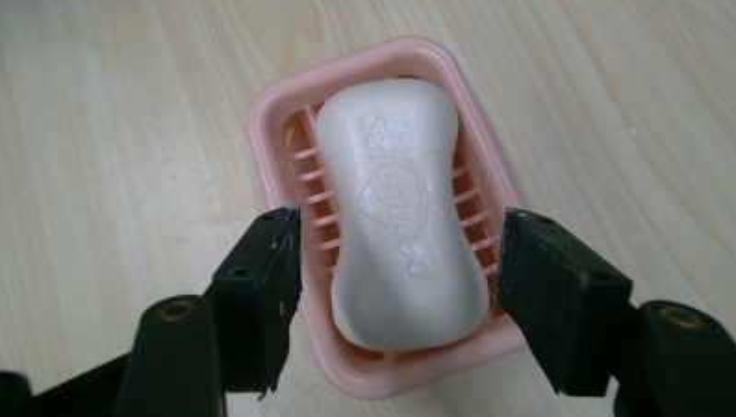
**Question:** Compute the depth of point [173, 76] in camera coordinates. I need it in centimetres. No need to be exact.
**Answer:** 19cm.

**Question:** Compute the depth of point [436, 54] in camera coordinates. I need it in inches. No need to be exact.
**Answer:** 6in.

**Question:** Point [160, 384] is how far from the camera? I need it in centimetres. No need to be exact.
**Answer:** 5cm.

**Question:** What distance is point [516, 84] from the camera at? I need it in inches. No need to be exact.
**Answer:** 7in.

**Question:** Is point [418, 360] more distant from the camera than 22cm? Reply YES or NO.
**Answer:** NO.

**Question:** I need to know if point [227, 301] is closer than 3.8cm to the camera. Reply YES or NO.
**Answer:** NO.

